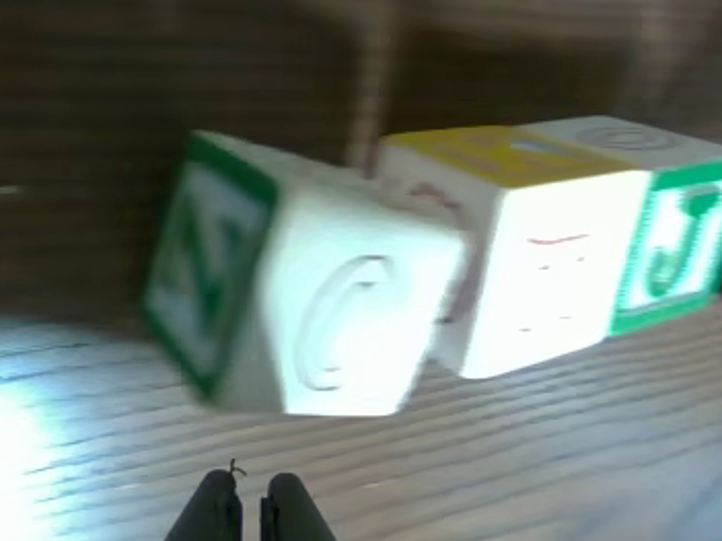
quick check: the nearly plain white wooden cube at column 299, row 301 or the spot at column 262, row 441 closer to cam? The nearer one is the nearly plain white wooden cube at column 299, row 301.
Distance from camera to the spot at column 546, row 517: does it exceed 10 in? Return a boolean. false
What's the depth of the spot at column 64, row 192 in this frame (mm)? I'd say 87 mm.
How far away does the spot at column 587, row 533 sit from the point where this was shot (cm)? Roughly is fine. Close to 23 cm.
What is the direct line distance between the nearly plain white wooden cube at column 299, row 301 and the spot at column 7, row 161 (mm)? Looks like 43 mm.
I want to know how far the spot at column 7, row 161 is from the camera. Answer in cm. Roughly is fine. The spot at column 7, row 161 sits about 8 cm away.
